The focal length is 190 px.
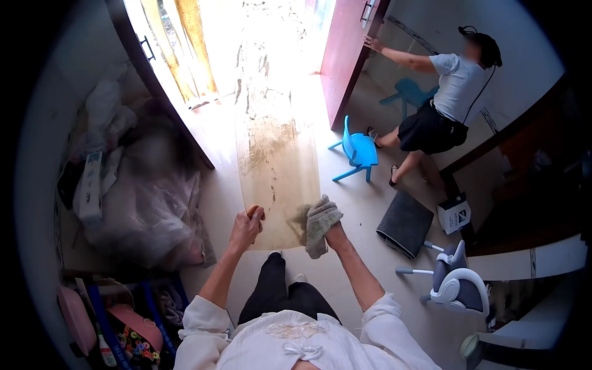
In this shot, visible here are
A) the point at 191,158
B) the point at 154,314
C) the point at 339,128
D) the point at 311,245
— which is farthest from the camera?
the point at 339,128

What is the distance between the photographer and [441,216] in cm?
148.0

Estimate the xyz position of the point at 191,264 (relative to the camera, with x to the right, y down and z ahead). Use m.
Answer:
(-0.862, 0.521, 1.215)

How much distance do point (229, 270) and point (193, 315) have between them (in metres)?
0.134

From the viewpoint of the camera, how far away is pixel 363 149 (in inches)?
55.59

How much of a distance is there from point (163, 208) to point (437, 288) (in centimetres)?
192.3

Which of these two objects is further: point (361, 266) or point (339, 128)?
point (339, 128)

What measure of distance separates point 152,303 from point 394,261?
75.75 inches

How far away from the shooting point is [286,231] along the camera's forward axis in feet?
1.459

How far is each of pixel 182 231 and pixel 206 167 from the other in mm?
612

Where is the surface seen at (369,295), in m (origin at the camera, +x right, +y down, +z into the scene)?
(0.151, 0.226, 0.375)

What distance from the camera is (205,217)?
139.8 centimetres

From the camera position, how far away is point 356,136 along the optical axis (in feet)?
4.728

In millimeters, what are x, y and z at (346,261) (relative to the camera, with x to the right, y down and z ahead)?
(103, 156, 433)

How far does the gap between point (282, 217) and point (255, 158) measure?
5.97 inches

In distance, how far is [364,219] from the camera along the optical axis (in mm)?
1543

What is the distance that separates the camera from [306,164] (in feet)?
1.511

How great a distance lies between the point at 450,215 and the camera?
1.420m

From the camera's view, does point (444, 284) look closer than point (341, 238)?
No

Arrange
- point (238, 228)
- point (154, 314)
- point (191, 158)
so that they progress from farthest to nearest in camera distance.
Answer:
point (191, 158) → point (154, 314) → point (238, 228)

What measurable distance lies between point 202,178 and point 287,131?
1269 mm

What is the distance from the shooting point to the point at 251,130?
410mm

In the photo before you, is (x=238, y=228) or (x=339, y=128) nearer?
(x=238, y=228)
